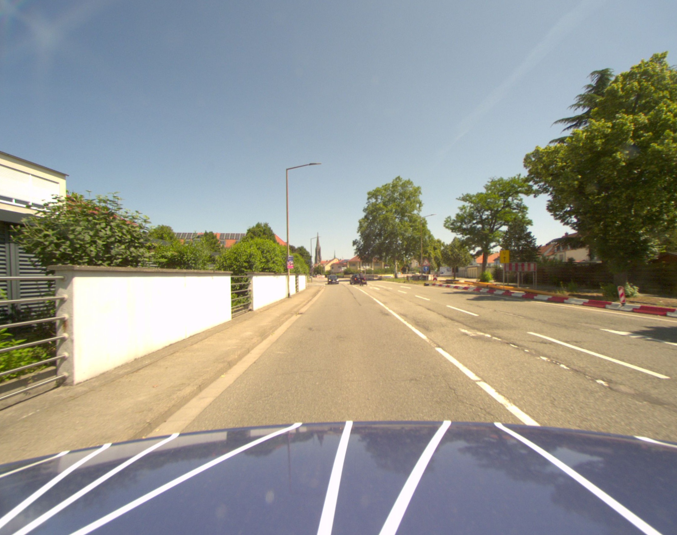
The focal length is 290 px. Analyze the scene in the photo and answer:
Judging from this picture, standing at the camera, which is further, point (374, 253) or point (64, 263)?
point (374, 253)

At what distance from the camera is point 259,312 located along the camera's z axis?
1246 centimetres

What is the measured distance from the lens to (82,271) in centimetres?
470

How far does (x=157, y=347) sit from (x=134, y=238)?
7.01 ft

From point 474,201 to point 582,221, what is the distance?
21.3 metres

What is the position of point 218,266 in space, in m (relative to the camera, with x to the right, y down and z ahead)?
(-4.89, -0.02, 12.05)

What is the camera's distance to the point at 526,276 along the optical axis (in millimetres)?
31751

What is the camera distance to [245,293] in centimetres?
1172

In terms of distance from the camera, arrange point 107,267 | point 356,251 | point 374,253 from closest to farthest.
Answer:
1. point 107,267
2. point 374,253
3. point 356,251

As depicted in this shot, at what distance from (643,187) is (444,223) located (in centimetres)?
2493

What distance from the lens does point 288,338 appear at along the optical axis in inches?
304

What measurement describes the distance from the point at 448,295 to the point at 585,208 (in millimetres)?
8621

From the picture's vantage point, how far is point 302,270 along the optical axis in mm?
27234

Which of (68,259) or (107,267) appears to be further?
(107,267)

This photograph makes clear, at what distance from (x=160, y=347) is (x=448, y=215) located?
130 ft

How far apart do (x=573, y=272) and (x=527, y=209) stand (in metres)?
13.5

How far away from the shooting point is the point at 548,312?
1012 centimetres

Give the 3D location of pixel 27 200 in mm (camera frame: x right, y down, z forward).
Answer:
(-20207, -4297, 19872)

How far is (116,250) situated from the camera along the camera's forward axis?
5.44 m

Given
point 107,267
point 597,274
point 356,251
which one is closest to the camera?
point 107,267

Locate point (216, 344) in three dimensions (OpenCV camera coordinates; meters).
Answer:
(-2.85, 1.83, 6.86)

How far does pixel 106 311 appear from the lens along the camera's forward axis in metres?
4.58

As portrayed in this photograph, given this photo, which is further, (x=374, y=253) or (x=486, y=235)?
(x=374, y=253)
